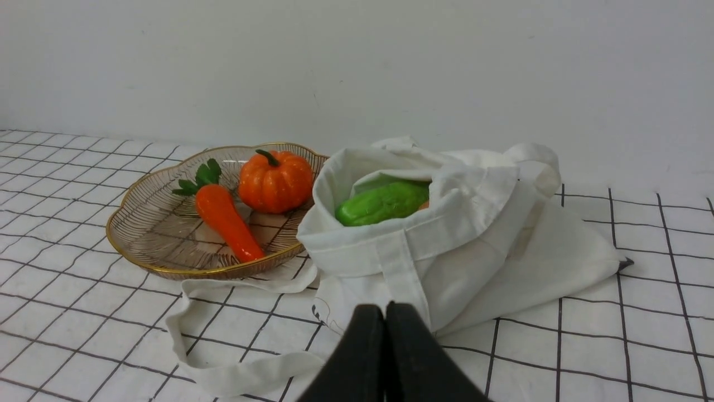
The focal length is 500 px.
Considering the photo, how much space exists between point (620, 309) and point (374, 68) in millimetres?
355

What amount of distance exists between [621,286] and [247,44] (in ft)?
1.589

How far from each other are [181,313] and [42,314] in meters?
0.148

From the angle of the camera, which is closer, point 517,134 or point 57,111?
point 517,134

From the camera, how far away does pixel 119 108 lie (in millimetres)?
747

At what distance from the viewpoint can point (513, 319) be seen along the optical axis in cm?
42.3

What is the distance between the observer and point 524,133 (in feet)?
1.867

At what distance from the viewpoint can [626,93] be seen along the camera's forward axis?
510 millimetres

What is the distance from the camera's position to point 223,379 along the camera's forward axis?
0.372 m

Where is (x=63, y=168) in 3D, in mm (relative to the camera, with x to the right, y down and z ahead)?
(-437, -59, 732)

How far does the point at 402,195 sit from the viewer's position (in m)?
0.485

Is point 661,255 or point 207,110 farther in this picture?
point 207,110

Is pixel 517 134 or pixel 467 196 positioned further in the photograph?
pixel 517 134

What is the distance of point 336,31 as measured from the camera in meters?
0.569

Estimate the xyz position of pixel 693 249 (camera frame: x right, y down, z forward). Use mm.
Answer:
(303, 37, 473)

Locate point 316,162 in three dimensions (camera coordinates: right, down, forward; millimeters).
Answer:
(-62, -57, 605)

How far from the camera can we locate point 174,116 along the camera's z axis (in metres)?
0.723

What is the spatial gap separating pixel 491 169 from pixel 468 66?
17.1 cm

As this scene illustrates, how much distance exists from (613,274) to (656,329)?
6.4cm

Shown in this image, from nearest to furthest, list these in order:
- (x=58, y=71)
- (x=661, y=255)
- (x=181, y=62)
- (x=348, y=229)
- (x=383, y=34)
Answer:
1. (x=348, y=229)
2. (x=661, y=255)
3. (x=383, y=34)
4. (x=181, y=62)
5. (x=58, y=71)

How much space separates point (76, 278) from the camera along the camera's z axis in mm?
519

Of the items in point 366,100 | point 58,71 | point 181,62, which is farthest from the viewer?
point 58,71

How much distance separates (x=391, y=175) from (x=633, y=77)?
25.6cm
